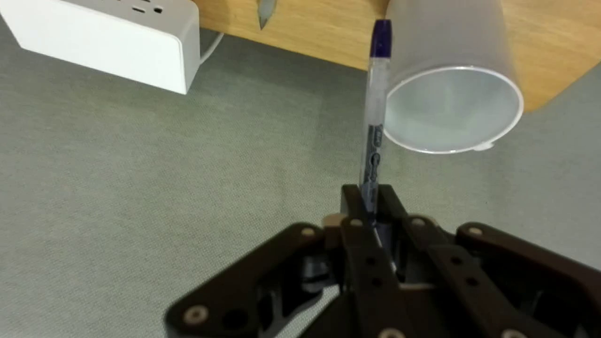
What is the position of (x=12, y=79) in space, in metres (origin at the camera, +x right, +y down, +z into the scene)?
(-0.321, -0.101, 0.381)

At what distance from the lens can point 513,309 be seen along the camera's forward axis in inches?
3.01

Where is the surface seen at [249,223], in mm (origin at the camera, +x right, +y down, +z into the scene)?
(-58, 58, 370)

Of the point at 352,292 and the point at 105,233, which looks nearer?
the point at 352,292

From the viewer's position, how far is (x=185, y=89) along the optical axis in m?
0.310

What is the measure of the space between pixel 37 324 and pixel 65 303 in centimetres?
2.5

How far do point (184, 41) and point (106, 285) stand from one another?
0.763 ft

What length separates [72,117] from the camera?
0.377 meters

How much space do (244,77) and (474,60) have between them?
30.2cm

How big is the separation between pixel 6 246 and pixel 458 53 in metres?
0.407

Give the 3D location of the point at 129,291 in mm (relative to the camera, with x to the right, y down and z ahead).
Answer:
(-163, 114, 322)

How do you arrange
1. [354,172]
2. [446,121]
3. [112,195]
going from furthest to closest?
1. [354,172]
2. [112,195]
3. [446,121]

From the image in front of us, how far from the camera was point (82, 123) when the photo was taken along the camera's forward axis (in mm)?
377

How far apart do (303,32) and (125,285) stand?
29.8cm

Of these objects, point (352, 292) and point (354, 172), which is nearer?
point (352, 292)

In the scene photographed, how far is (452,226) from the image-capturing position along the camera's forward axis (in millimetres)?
419

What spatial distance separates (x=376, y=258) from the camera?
0.099m

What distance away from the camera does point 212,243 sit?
0.354 meters

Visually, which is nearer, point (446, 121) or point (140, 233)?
point (446, 121)

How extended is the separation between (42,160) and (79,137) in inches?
1.59

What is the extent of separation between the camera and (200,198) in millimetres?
370

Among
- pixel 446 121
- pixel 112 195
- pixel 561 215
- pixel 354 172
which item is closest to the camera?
pixel 446 121

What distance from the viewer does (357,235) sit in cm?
11.9
